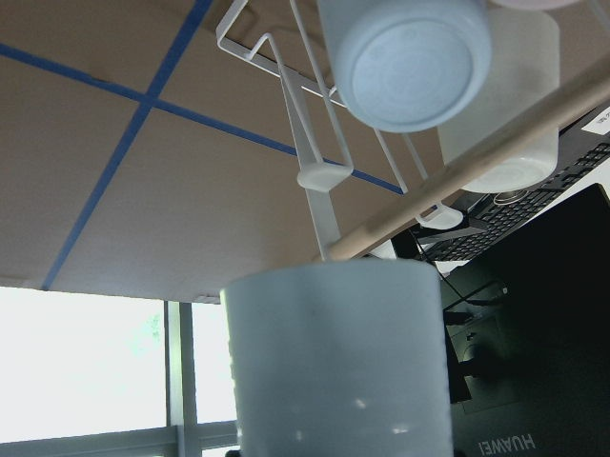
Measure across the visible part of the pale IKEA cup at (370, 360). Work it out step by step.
Actual size ≈ 6.3 cm
Edge pixels: (232, 370), (445, 355)
Size in the image = √((445 - 232)² + (370 - 355)²) = 214 px
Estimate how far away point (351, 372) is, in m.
0.111
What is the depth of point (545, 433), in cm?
56.3
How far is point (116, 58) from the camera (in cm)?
31.8
